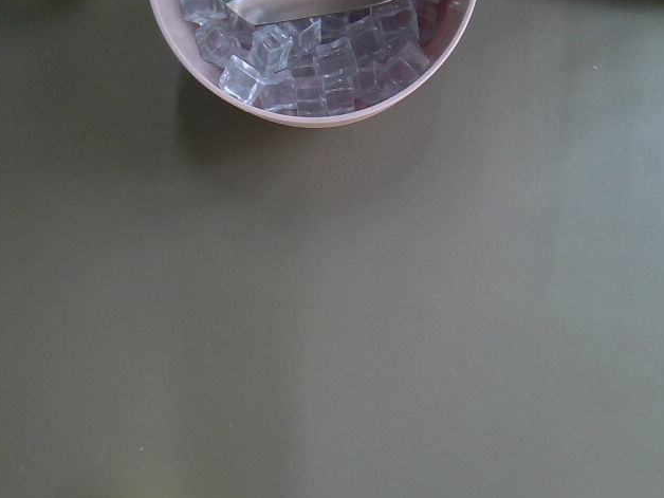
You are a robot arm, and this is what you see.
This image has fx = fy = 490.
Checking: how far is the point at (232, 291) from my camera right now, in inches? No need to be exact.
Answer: Looks like 15 in.
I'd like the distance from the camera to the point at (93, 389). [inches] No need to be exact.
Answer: About 15 in.
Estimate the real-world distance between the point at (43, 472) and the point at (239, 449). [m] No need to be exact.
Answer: It's about 0.15 m.
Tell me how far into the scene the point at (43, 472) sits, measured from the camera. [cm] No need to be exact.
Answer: Somewhere near 37 cm.
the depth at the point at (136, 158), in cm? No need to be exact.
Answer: Approximately 38 cm.
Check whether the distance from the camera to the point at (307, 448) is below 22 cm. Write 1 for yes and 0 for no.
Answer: 0
